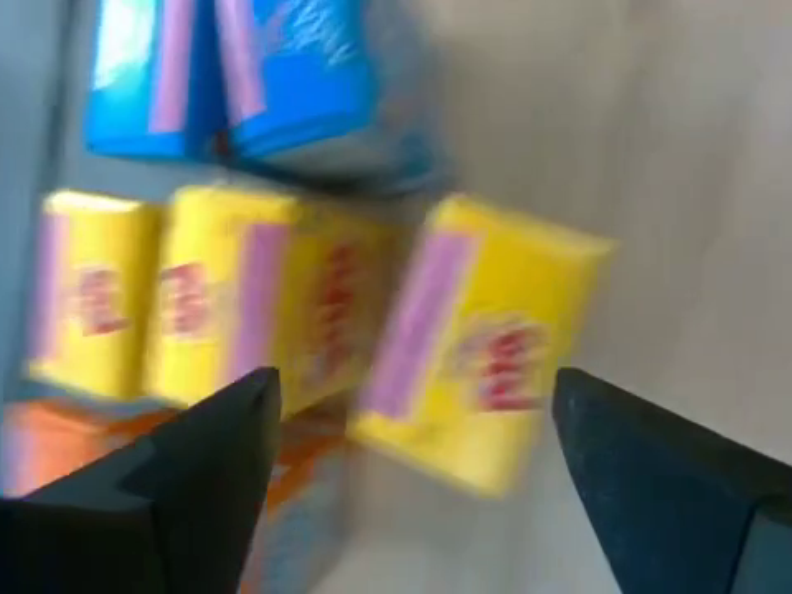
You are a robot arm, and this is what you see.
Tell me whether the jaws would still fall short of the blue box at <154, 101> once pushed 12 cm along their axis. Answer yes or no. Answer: No.
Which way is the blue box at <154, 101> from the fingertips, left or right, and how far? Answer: Just about 8.0 cm left.
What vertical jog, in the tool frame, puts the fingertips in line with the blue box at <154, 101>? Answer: The gripper should go 5.7 cm up.
